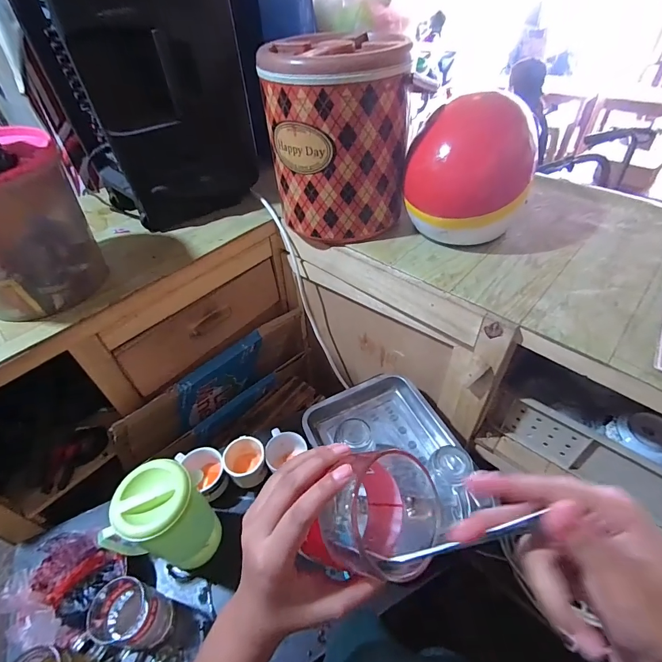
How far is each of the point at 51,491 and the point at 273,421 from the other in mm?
494

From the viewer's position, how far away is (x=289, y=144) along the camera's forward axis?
0.667 metres

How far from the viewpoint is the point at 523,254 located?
719 millimetres

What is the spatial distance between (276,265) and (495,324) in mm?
562

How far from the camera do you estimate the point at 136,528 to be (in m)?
0.502

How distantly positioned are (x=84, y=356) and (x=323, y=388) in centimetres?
67.3

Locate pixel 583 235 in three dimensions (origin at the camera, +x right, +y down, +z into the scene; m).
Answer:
(0.515, -0.194, 0.755)

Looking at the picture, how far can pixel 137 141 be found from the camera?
73.5cm

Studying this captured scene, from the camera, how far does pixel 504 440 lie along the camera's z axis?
2.640 ft

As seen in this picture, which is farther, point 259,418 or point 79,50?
point 259,418

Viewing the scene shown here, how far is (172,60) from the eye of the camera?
0.681 metres

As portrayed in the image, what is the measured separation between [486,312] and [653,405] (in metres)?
0.250

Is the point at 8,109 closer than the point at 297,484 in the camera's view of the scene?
No

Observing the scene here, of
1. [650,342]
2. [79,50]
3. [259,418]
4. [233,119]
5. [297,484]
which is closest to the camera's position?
[297,484]

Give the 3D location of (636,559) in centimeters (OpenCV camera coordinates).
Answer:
(15.4, 11.5, 18.6)

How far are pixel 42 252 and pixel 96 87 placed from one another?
0.314 meters

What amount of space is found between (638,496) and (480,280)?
0.490 meters

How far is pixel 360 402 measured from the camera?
837 mm

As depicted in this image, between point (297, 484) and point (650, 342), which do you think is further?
point (650, 342)

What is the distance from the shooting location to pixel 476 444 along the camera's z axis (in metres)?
0.821

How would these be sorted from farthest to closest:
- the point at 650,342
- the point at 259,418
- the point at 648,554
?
the point at 259,418 > the point at 650,342 > the point at 648,554

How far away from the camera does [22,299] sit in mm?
639

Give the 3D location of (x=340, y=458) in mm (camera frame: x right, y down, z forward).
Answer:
(7, 92, 267)
